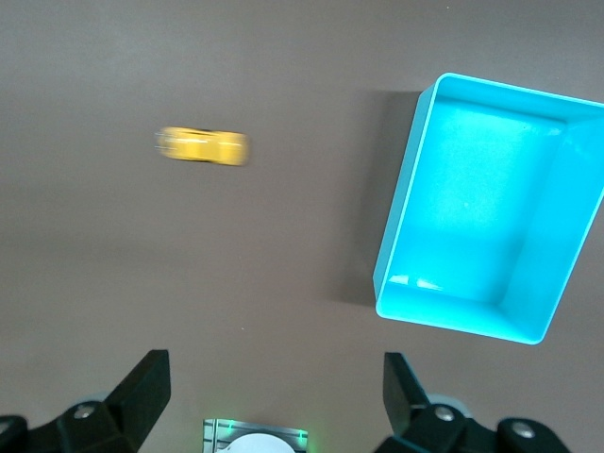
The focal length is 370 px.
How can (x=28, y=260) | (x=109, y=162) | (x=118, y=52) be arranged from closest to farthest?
1. (x=118, y=52)
2. (x=109, y=162)
3. (x=28, y=260)

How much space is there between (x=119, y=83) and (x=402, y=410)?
580 millimetres

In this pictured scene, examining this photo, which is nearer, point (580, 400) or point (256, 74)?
point (256, 74)

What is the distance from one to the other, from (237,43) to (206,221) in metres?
0.27

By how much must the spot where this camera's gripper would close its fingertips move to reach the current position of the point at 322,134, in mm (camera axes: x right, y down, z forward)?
(38, -199, 378)

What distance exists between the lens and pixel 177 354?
2.124ft

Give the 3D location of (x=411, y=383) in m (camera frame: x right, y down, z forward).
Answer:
(0.036, 0.052, 0.121)

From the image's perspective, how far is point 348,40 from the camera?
1.667 ft

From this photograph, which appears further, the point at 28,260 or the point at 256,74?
the point at 28,260

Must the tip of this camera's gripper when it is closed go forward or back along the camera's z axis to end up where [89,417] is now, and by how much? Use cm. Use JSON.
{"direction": "back", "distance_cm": 6.0}

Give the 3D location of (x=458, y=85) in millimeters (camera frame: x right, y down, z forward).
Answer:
(189, -176, 446)

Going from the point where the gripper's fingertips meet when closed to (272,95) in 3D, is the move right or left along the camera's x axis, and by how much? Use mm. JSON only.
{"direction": "left", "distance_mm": 36}

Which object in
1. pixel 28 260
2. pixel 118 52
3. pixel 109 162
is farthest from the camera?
pixel 28 260

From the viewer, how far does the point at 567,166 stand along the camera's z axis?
503 mm

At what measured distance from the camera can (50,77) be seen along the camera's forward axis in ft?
1.75

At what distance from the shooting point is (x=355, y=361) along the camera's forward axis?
641mm

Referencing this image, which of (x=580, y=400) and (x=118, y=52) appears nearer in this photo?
(x=118, y=52)

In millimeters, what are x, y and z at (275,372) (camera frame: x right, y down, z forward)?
(-52, 258, 652)

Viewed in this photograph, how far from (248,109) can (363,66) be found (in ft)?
0.58

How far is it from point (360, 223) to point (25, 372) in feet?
2.19

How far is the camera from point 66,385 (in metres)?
0.67

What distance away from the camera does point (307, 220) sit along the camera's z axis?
57.7 cm

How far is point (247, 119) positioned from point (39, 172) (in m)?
0.34

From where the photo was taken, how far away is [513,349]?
2.053 feet

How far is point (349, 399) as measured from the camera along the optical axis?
662 millimetres

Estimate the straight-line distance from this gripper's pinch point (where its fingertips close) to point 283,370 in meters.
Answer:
0.52

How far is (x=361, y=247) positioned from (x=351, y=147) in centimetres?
15.8
